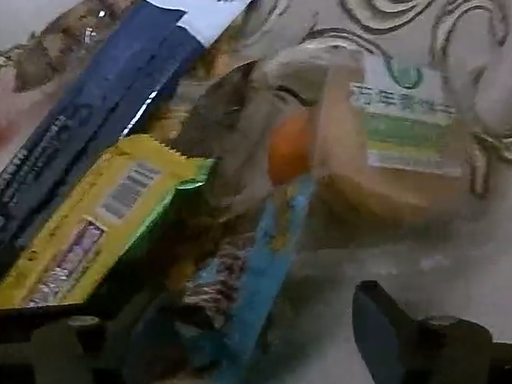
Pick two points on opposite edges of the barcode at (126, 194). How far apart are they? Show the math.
Real span ≈ 2.3 cm
Endpoints: (108, 216), (151, 165)
Span in pixels = √((151 - 108)² + (216 - 165)²) = 67 px
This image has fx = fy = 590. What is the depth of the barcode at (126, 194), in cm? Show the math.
Depth = focal length × real span / span in pixels = 590 × 2.3 / 67 = 20.3 cm
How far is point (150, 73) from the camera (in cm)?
22.9
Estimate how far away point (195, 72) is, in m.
0.235
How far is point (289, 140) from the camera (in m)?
0.188
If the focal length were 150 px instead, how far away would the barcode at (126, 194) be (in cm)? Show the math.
Depth = focal length × real span / span in pixels = 150 × 2.3 / 67 = 5.1 cm
